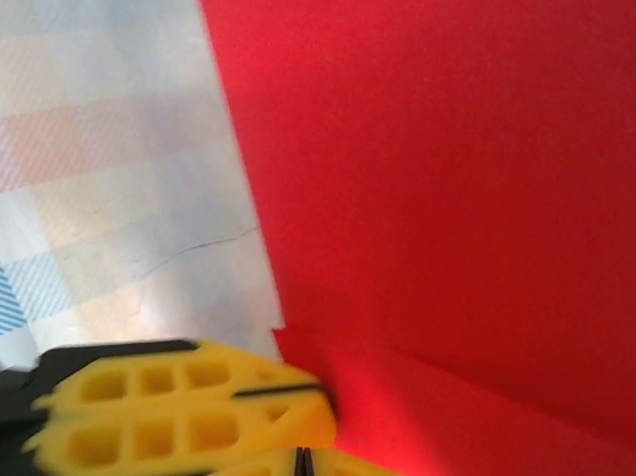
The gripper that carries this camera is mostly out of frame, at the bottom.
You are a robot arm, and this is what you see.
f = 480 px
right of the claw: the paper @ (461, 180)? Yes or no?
yes
